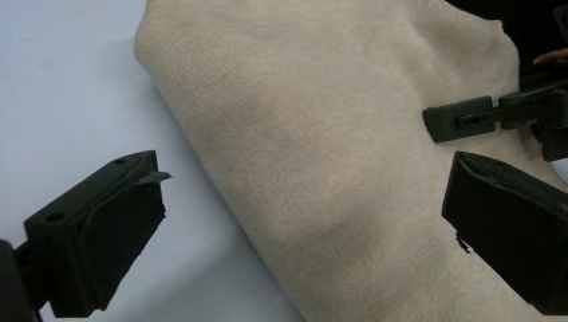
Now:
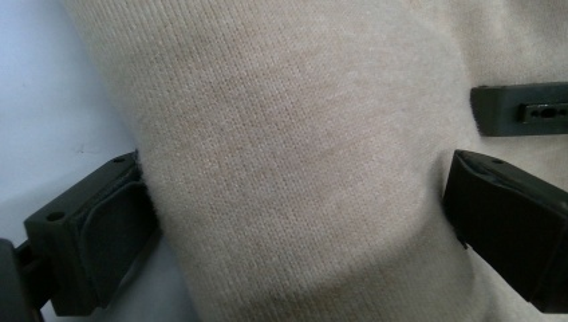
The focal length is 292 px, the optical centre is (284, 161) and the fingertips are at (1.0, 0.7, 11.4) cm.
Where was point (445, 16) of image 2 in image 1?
[394, 64]
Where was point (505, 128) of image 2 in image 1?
[450, 134]
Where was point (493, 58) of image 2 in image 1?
[431, 87]
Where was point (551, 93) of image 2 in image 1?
[474, 106]
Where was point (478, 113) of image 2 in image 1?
[430, 127]
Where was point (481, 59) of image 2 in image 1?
[424, 89]
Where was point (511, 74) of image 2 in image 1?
[445, 96]
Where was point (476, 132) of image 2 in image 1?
[431, 140]
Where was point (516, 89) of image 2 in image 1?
[450, 107]
